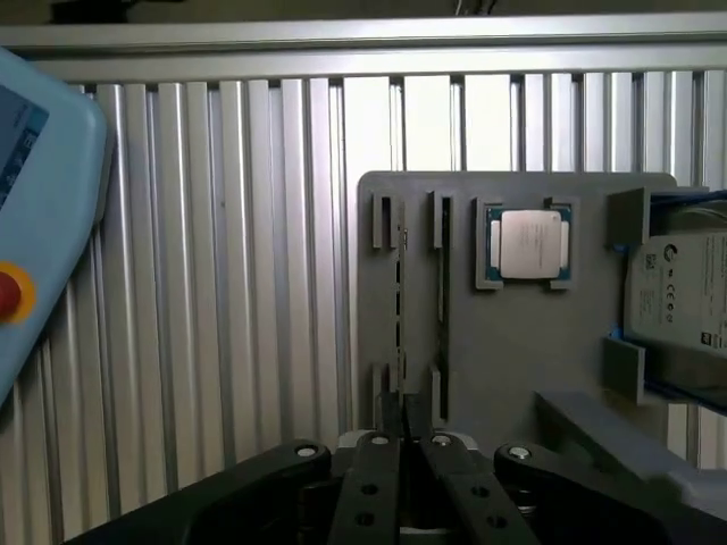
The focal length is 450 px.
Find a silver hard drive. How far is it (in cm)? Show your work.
Position in the image: (682, 295)
Edge pixels: (675, 196), (675, 394)
Apparent size = 394 - 196 = 198 px
Actual size ≈ 10.9 cm
Depth = focal length * actual size / apparent size = 450 * 10.9 / 198 = 24.8 cm
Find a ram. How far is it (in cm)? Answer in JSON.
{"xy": [398, 298], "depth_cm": 29.0}
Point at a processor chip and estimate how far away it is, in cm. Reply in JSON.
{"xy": [529, 244], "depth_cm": 27.5}
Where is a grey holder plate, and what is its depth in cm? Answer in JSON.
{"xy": [511, 341], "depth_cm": 29.2}
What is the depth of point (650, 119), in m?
0.295
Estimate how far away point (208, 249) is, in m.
0.296
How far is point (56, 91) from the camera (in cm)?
25.3
